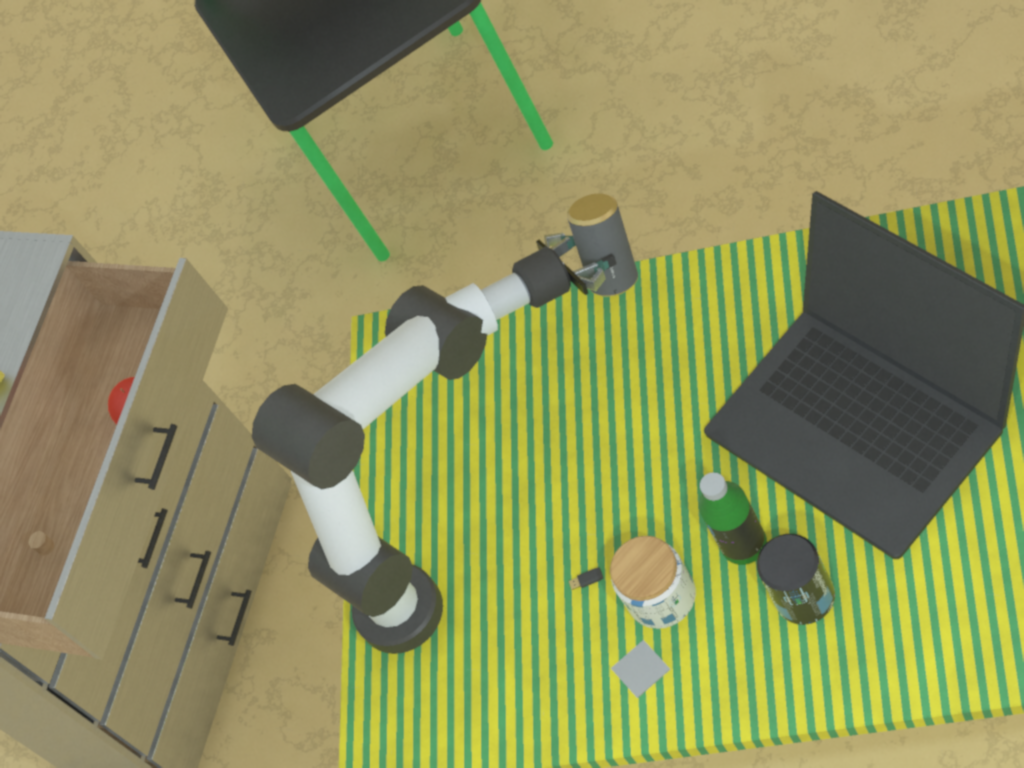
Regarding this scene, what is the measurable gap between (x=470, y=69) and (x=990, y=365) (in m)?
1.903

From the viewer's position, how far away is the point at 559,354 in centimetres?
284.2

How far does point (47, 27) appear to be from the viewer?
4661mm

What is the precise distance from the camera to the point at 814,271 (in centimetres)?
268.0

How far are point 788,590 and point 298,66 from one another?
1654mm

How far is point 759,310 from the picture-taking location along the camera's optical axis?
109.25 inches

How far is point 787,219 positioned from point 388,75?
3.105 feet

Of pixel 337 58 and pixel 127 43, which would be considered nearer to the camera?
pixel 337 58

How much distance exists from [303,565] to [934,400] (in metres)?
1.484

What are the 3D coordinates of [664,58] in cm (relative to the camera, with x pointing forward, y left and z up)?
(405.9, -29.4, 62.8)

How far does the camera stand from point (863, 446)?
2.614 meters

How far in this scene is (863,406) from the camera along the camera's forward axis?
2643mm

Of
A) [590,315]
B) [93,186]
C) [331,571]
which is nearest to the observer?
[331,571]

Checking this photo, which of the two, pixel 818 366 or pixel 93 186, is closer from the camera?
pixel 818 366

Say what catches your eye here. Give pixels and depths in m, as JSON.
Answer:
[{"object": "laptop", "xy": [877, 382], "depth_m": 2.652}, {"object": "bottle", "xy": [731, 519], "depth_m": 2.502}]

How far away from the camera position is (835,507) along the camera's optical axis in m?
2.587

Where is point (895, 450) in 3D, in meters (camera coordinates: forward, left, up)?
(2.598, -0.474, -0.082)

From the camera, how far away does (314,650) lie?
366.3 cm
